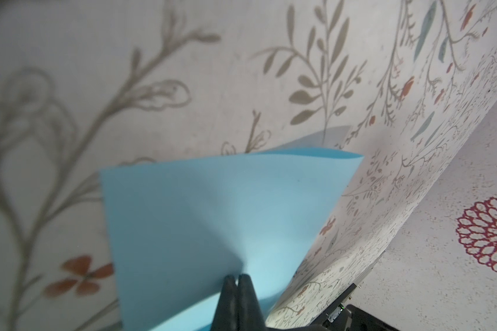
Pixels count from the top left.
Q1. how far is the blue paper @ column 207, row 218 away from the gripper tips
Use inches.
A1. It's 1.9 inches.

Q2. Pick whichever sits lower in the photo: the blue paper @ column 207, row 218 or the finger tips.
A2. The finger tips are lower in the photo.

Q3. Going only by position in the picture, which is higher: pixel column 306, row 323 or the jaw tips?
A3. In the picture, the jaw tips appear higher than pixel column 306, row 323.

